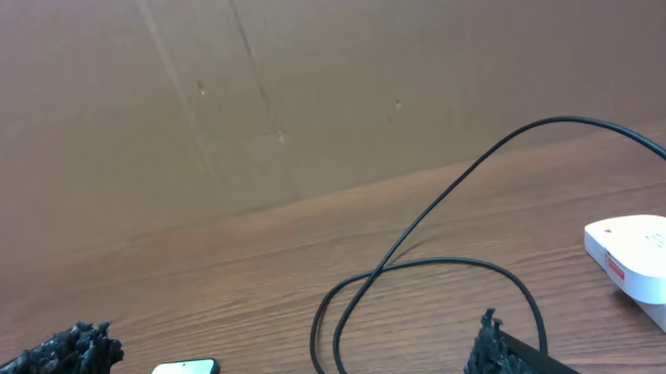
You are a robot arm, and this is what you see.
Left or right: where is the white adapter at (626, 256) relative to the jaws? Return JSON. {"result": "right"}
How much does the wrist need to advance for the fingertips to be even with the white adapter at (626, 256) (centimetres)? No need to be exact. Return JSON. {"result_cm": 15}
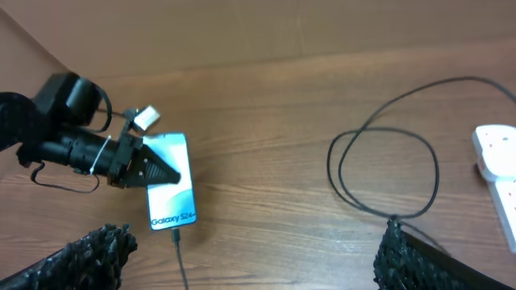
Left or right: where is the phone at (171, 198) relative to the jaws? Return JSON. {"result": "left"}
How much does the wrist need to advance for the fingertips to be even with the phone at (171, 198) (centimetres)? No need to be exact. Return JSON. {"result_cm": 27}
